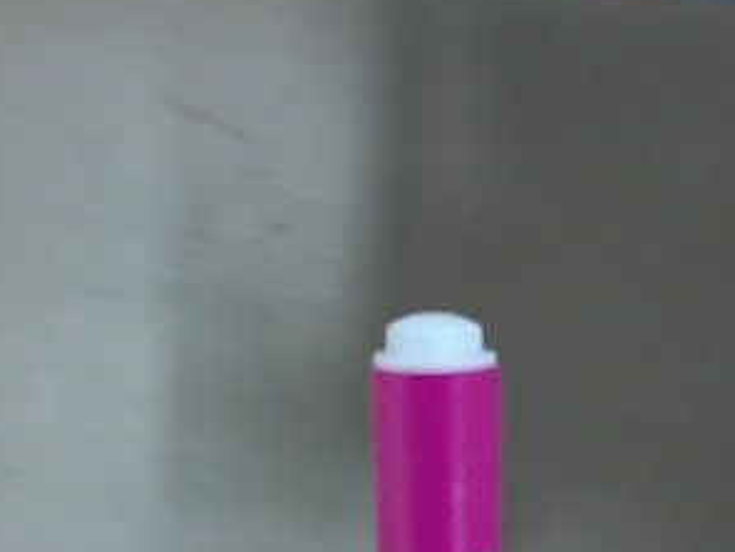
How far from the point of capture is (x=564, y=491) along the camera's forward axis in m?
0.22

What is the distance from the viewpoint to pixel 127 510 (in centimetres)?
22.2

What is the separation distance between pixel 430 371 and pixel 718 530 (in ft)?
0.36

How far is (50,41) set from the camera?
0.21 m

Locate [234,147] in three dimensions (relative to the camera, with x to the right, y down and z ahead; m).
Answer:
(-0.024, -0.023, 0.211)

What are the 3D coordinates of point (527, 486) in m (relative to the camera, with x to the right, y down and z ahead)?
(0.031, 0.041, 0.224)

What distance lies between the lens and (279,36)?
208 mm

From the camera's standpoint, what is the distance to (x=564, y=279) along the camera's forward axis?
21.7 cm

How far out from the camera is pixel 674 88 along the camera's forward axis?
0.21 metres

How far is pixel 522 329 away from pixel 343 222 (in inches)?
1.54

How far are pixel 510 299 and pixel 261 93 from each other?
59mm

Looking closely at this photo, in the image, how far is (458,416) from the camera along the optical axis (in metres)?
0.14

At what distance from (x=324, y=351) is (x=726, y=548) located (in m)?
0.09

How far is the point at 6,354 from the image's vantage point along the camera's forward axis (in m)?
0.22

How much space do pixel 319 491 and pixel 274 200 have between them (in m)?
0.06

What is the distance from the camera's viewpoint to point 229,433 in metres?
0.22

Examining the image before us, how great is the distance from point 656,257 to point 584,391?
0.03 meters

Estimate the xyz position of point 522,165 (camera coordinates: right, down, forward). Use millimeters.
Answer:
(28, -20, 214)
